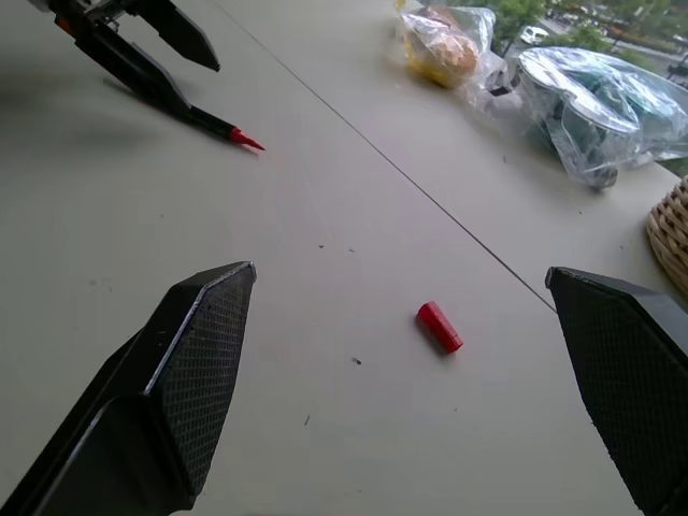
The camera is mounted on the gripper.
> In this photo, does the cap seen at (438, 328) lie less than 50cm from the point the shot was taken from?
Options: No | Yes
Yes
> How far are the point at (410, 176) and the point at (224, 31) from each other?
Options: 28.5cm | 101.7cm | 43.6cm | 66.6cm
28.5cm
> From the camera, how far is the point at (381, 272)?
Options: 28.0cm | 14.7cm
28.0cm
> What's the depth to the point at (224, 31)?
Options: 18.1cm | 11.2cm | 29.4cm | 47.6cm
47.6cm
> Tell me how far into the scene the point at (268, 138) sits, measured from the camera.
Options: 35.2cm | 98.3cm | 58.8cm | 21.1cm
35.2cm
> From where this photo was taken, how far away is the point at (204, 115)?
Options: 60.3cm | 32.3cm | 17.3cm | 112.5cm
32.3cm
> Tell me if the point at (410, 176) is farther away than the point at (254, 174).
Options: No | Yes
Yes
